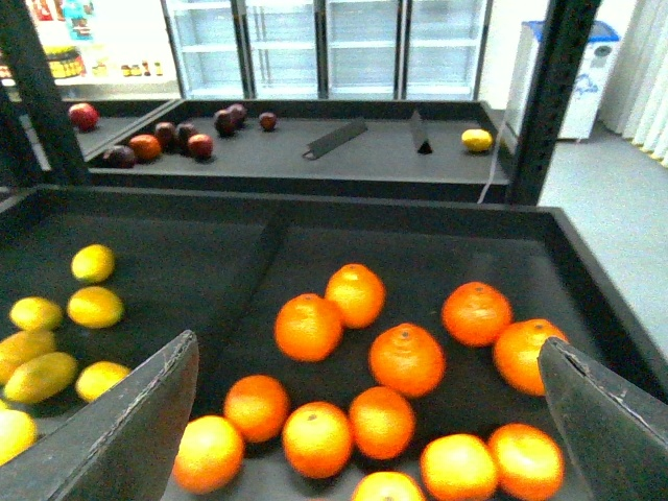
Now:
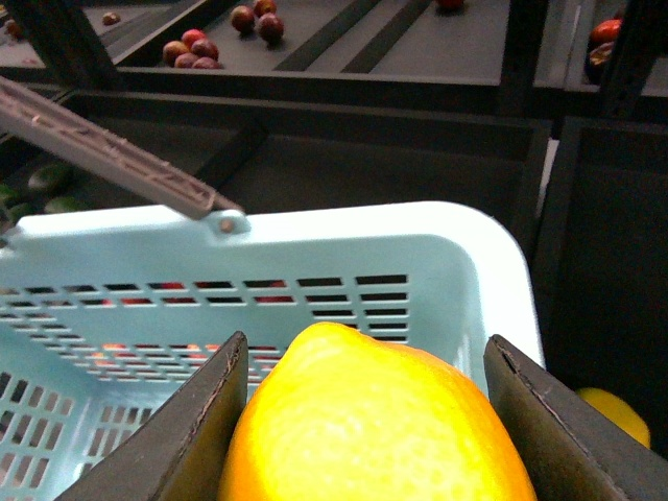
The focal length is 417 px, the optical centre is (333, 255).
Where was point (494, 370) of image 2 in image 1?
on the gripper
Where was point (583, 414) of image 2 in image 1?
on the gripper
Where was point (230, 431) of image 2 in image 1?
on the gripper
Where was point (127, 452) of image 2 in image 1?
on the gripper
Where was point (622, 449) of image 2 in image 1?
on the gripper
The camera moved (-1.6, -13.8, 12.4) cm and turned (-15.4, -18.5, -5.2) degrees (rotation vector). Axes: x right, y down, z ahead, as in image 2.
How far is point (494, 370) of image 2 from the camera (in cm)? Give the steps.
In image 1: it moves with the camera, so can't triangulate
Depth ≈ 9.4 cm
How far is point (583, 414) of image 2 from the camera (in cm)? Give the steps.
In image 1: it moves with the camera, so can't triangulate
Depth ≈ 7.1 cm
